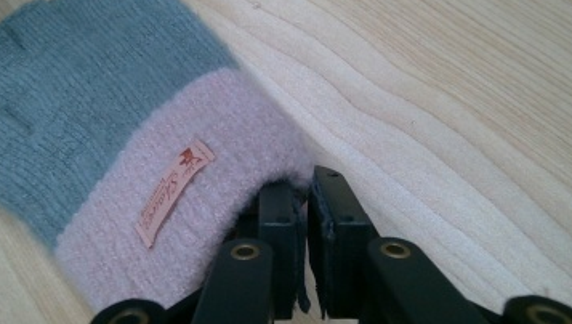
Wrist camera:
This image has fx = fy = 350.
Looking from the camera, how much further away is the spot at column 415, row 137 than the spot at column 378, row 305?
=> approx. 7.8 cm
Would the spot at column 433, row 207 be farther from the viewpoint than the spot at column 521, row 24? Reply YES or NO.
=> NO
Tell me the distance from the viewpoint to the spot at column 356, row 138.
=> approx. 14.4 cm
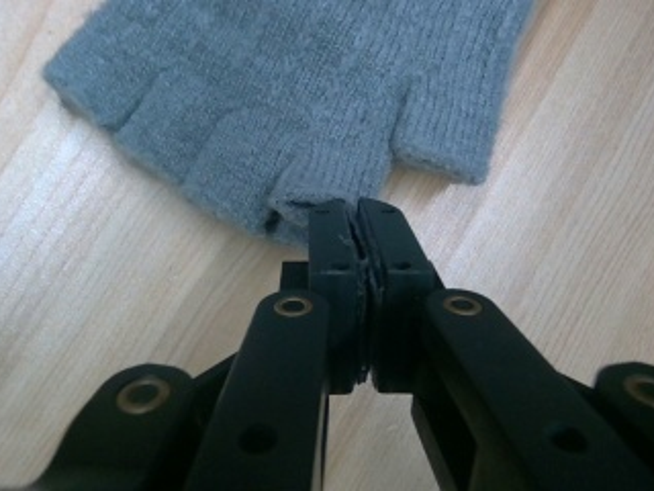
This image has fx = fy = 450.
Looking from the camera, how much further away is the spot at column 123, row 35 than the spot at column 307, row 291?
=> approx. 4.3 cm
Would the spot at column 479, row 193 be farther from the viewpoint than the spot at column 234, row 158? Reply YES or NO.
=> YES
Tell me the distance from the viewpoint to the spot at column 58, row 348.
=> approx. 12.1 cm
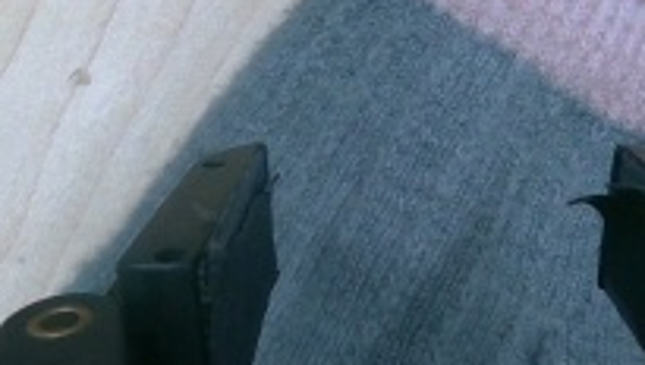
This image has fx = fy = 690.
Would the spot at column 130, row 92 be farther from the viewpoint than the spot at column 366, row 313? Reply YES or NO.
=> YES
Tell me the distance from the viewpoint to the spot at column 303, row 1.
=> approx. 16.1 cm
